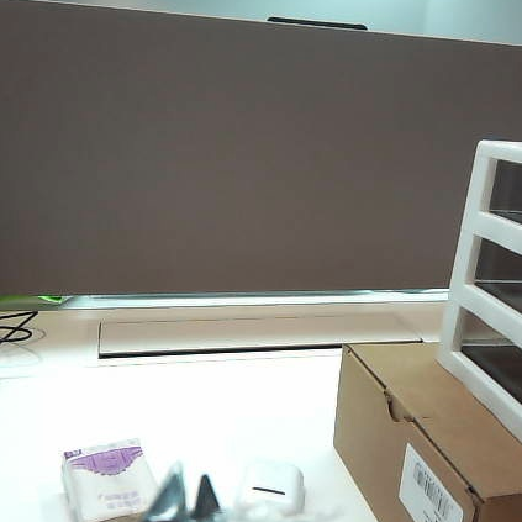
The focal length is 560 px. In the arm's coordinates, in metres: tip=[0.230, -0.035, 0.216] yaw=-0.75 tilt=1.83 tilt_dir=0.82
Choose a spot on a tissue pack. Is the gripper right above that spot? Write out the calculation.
Tissue pack: at (106, 493)
Going straight down, the gripper lands: below the image
Error right in the image ≈ -0.071 m
Error up in the image ≈ 0.218 m
Image right, in the arm's axes = (cos(yaw), sin(yaw)) = (cos(-0.75), sin(-0.75)) = (0.732, -0.682)
Image up, in the arm's axes = (-sin(yaw), cos(yaw)) = (0.682, 0.732)
Move = error right × image right + error up × image up = -0.071 × (0.732, -0.682) + 0.218 × (0.682, 0.732) = (0.097, 0.208) m
Goal = tip + move = (0.230, -0.035) + (0.097, 0.208) = (0.327, 0.173) m
Distance to move = √(0.097² + 0.208²) = 0.230 m
Lined up (within 0.02 m)? 0.230 ≥ 0.02, so no
